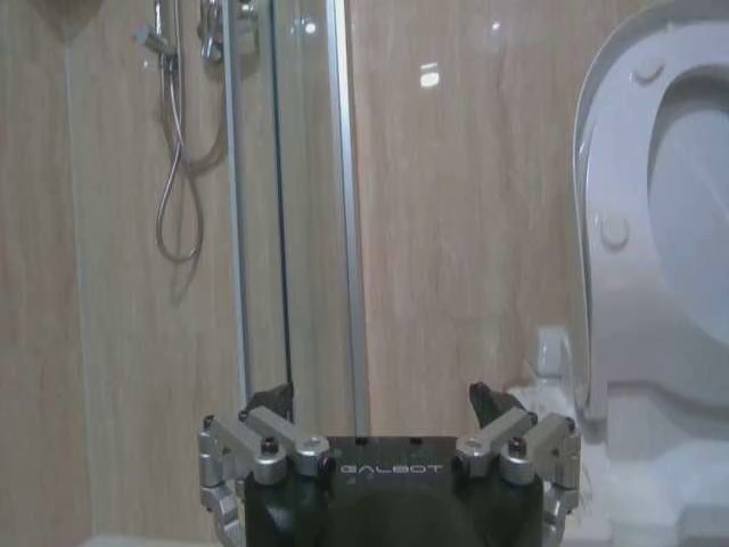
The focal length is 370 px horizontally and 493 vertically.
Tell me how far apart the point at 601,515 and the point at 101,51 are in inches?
57.97

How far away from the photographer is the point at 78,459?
1.055 m

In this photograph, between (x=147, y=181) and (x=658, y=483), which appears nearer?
(x=658, y=483)

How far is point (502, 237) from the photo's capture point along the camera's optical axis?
85.6 cm

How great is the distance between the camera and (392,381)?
0.885 metres

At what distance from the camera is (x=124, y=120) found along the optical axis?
1086 mm

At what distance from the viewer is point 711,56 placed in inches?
21.41

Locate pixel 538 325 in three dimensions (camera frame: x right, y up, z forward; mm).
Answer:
(395, -86, 839)

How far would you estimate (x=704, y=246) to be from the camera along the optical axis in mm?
532

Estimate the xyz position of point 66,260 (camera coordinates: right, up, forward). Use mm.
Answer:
(-891, 33, 1091)

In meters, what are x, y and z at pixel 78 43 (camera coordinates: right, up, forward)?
(-0.897, 0.541, 1.145)

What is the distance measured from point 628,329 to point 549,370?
0.662 feet

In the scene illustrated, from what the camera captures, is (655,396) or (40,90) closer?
(655,396)

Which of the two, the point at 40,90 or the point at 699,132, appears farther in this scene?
the point at 40,90

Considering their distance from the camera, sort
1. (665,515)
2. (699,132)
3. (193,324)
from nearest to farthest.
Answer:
(665,515)
(699,132)
(193,324)

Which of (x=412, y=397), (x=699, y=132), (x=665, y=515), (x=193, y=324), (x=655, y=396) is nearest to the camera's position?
(x=665, y=515)

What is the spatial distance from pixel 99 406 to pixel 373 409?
82.0cm

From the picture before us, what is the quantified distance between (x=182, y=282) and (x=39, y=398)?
0.449 meters

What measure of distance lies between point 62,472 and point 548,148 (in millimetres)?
1440

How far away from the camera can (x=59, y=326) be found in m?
1.057

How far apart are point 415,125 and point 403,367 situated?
443 mm

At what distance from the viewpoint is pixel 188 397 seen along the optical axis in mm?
1013

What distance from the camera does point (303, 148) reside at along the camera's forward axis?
0.681m
